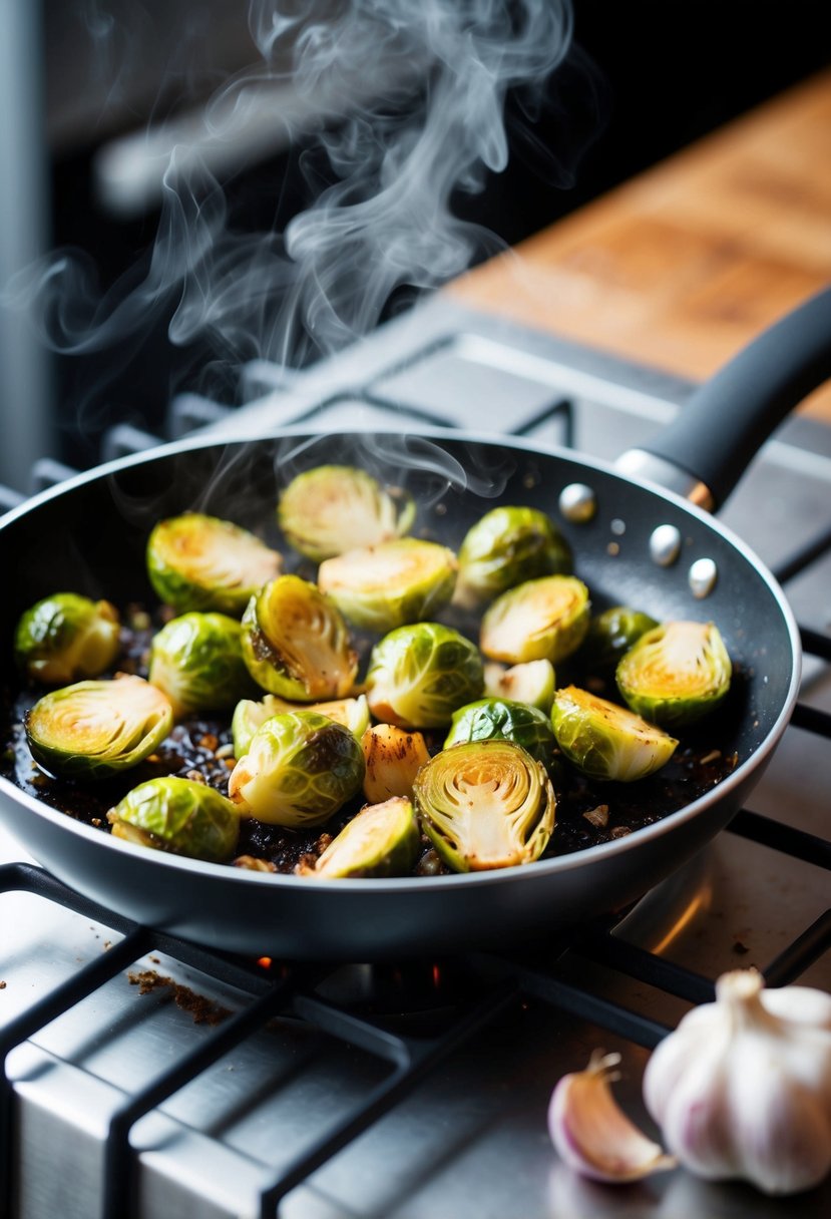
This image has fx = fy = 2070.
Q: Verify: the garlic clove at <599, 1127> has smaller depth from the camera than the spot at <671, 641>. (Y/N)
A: Y.
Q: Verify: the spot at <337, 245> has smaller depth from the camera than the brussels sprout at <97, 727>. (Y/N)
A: N.
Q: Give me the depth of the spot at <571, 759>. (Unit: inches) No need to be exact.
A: 23 inches.
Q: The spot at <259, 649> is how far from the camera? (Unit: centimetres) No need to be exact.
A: 61 centimetres.
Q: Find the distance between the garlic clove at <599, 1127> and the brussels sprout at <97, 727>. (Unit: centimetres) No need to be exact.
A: 18 centimetres.
